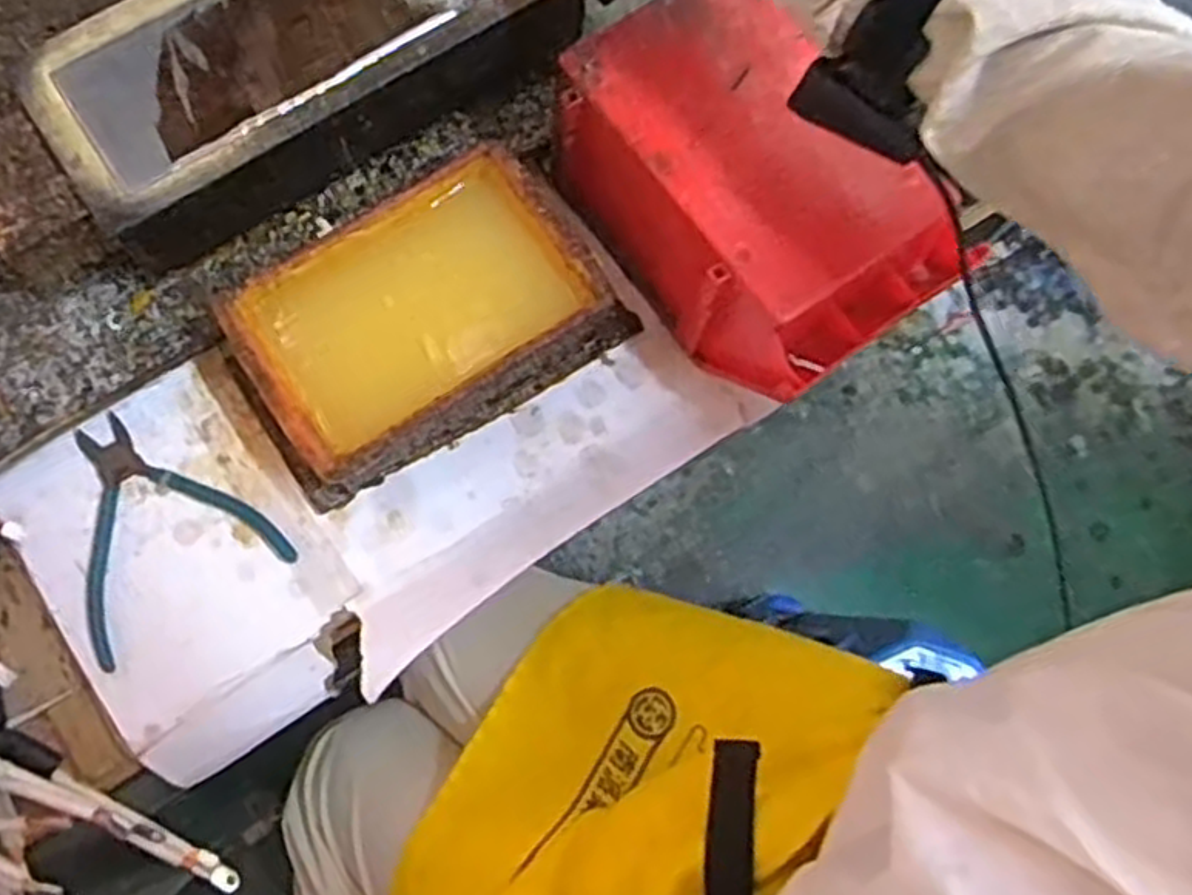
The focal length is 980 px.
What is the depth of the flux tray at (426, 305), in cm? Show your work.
Edge pixels: (259, 412), (577, 229)
Physical span ≈ 22.5 cm
Span in pixels = √((577 − 259)² + (412 − 229)²) = 367 px
Distance from the camera = focal length × physical span ÷ span in pixels = 980 × 22.5 ÷ 367 = 60.1 cm
